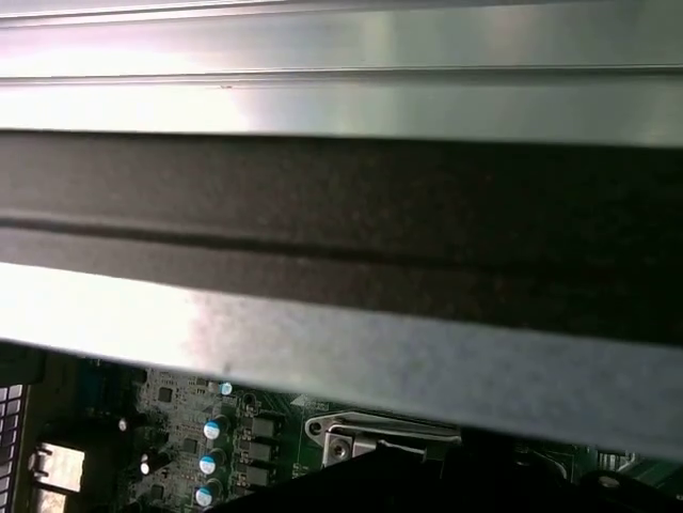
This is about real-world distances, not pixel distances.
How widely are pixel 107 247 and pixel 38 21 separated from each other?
0.32 meters

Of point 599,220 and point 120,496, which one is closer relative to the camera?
point 599,220

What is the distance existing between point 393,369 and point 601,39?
0.713 ft

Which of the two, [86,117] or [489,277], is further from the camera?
[86,117]

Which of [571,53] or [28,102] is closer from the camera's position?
[571,53]

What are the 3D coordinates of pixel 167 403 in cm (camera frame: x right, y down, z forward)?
(-8.1, 6.5, 19.8)

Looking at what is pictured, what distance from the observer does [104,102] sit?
247 millimetres

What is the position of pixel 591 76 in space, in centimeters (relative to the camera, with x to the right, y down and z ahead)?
(11.1, -8.3, 18.4)

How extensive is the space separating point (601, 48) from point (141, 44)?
0.786ft

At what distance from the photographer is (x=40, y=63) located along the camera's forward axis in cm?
26.1

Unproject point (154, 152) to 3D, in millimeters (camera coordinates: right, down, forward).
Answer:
(-15, -9, 34)

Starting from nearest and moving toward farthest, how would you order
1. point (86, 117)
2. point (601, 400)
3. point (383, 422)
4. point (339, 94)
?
point (601, 400) → point (383, 422) → point (339, 94) → point (86, 117)

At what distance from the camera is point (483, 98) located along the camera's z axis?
0.20m

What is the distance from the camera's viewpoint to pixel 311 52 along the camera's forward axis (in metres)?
0.22

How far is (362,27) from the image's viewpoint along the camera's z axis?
0.693ft

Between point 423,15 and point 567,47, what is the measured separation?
0.07 m

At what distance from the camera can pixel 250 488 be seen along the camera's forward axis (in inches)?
7.20

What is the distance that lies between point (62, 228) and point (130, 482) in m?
0.21

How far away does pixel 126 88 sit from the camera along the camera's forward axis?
0.24 metres

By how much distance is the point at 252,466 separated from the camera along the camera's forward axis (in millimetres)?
180

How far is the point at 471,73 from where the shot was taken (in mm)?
197

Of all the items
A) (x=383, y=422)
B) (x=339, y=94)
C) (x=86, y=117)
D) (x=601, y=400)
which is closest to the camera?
(x=601, y=400)

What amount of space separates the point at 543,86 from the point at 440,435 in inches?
6.23
